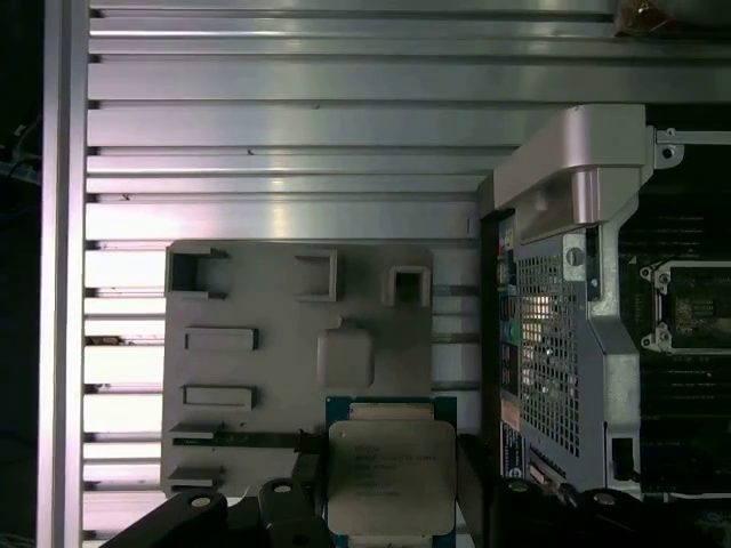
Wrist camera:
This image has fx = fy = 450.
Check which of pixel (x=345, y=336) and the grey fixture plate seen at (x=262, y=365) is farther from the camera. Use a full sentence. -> Of pixel (x=345, y=336) and the grey fixture plate seen at (x=262, y=365), the one sitting further away is the grey fixture plate seen at (x=262, y=365).
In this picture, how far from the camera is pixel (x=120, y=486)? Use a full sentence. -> The camera depth at pixel (x=120, y=486) is 37.1 cm.
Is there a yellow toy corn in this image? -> no
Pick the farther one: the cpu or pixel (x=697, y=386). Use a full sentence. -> Of the cpu and pixel (x=697, y=386), the one farther from the camera is pixel (x=697, y=386).
